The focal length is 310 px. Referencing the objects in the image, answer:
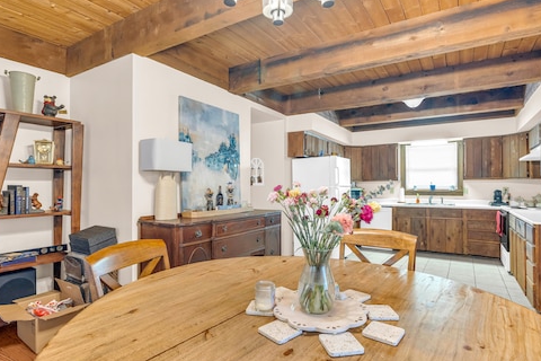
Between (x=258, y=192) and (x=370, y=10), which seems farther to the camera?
(x=258, y=192)

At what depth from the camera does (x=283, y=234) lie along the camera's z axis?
191 inches

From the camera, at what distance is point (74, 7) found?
242cm

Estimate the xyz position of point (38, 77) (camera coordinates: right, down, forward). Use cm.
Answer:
(-214, -95, 291)

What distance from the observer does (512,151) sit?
504cm

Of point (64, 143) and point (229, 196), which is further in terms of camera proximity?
point (229, 196)

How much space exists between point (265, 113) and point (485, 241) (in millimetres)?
3990

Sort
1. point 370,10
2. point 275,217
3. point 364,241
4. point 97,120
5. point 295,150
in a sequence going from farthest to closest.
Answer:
1. point 295,150
2. point 275,217
3. point 97,120
4. point 370,10
5. point 364,241

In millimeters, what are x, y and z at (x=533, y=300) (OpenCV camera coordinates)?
(2413, 1102, 2822)

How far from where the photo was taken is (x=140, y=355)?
2.64ft

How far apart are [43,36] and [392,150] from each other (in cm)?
556

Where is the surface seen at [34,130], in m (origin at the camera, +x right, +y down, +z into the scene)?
(-2.19, -0.46, 2.92)

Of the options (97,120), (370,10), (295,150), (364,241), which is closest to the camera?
(364,241)

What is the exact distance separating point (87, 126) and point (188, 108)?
3.22 feet

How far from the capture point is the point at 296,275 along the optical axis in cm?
148

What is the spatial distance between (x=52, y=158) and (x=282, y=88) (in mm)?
2955

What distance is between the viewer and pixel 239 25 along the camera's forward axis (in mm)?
2718

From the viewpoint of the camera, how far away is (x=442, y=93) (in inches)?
147

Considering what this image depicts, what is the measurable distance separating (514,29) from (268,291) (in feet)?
8.34

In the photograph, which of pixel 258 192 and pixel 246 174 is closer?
pixel 246 174

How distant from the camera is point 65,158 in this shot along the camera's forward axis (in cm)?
312

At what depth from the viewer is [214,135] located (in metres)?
3.54

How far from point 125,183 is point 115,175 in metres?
0.16
